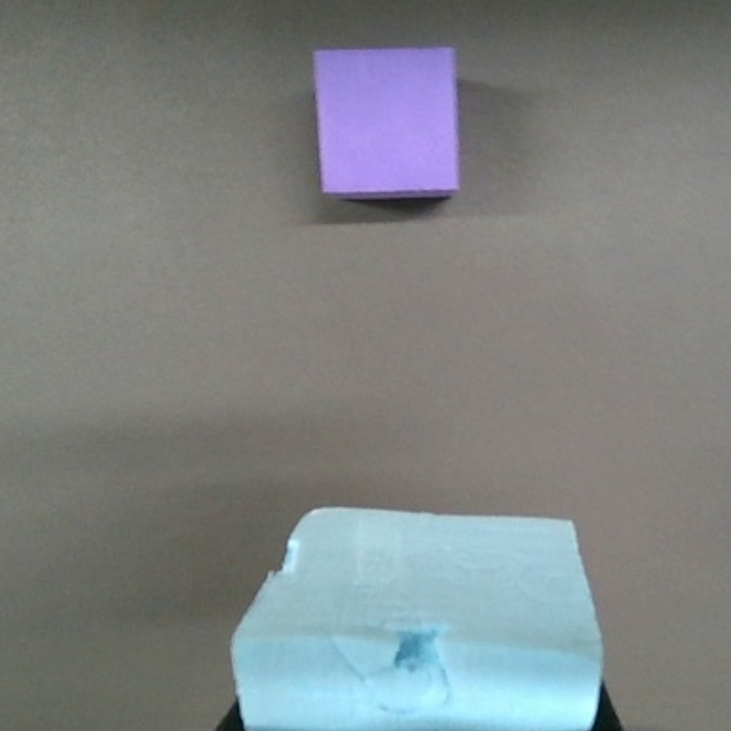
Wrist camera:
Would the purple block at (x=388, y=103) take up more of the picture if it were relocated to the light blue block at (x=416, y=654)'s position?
yes
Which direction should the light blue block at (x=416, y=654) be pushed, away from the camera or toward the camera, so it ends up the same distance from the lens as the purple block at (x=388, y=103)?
away from the camera
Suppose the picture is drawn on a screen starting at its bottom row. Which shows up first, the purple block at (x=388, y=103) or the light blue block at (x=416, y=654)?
the light blue block
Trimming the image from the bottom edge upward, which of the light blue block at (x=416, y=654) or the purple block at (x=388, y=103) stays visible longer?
the purple block
